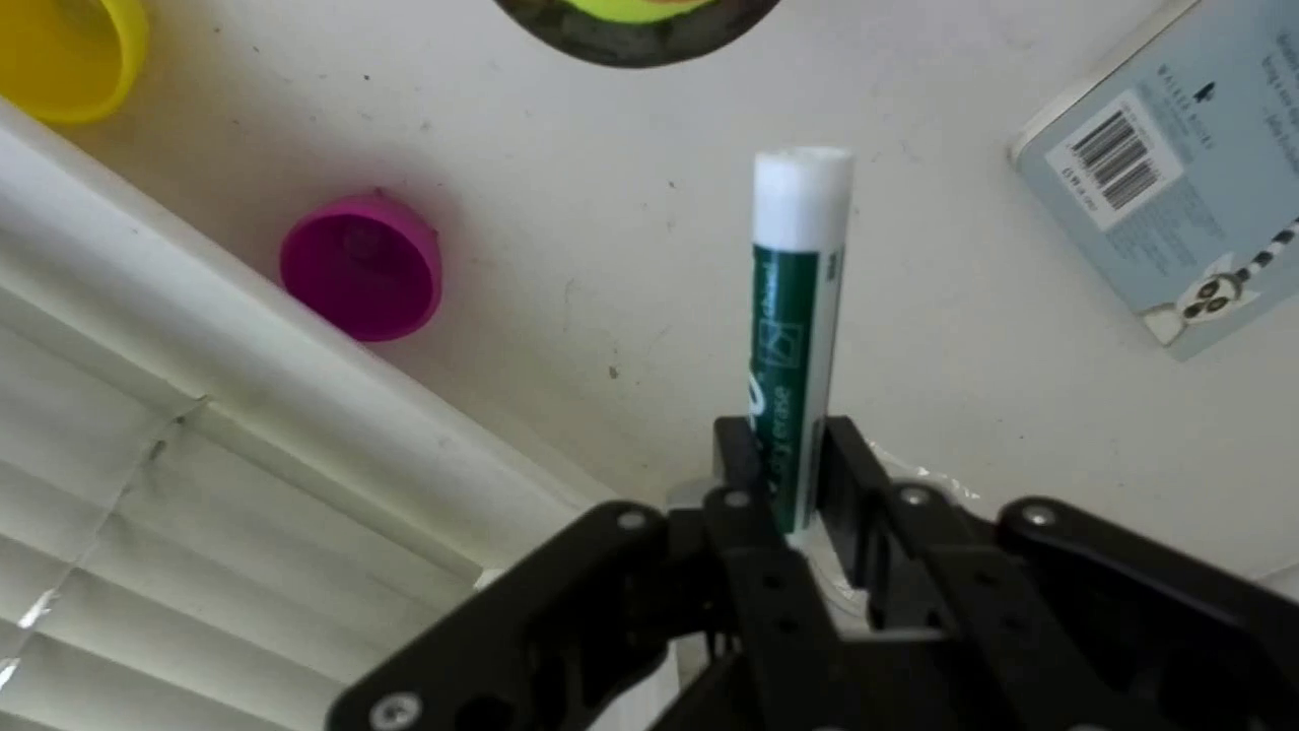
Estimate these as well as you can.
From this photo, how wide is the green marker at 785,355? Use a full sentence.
The green marker at 785,355 measures 1.6 cm across.
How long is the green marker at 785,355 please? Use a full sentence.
The longest side of the green marker at 785,355 is approximately 8.1 cm.
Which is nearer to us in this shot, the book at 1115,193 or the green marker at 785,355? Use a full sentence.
When the book at 1115,193 and the green marker at 785,355 are compared by distance to the camera, the closer is the green marker.
